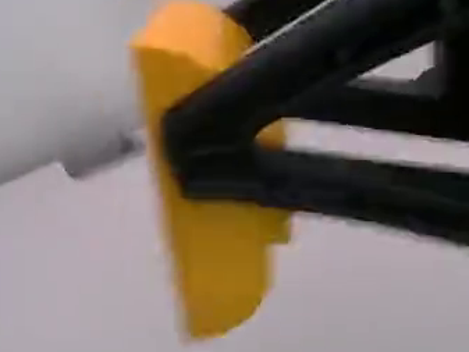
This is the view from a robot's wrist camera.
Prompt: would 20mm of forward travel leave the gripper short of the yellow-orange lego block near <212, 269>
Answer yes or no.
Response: No.

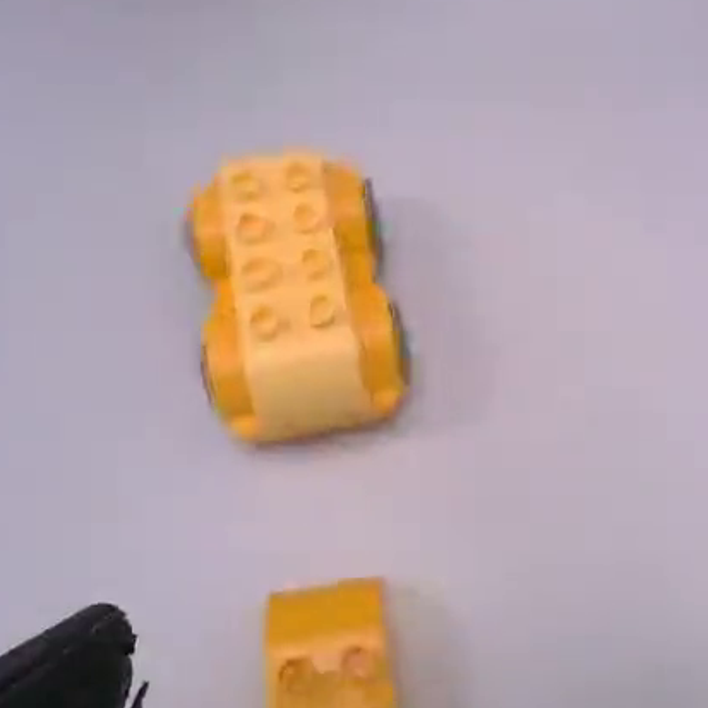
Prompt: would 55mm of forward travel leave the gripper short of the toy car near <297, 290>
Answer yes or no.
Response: Yes.

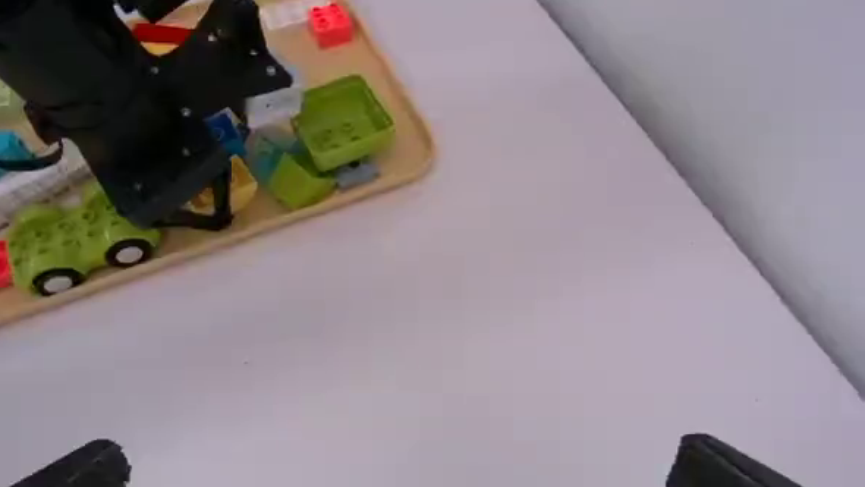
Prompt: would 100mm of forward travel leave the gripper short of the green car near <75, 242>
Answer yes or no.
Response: Yes.

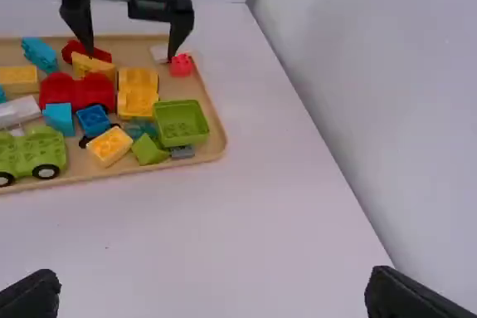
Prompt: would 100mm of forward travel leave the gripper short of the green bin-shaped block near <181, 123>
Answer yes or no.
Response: Yes.

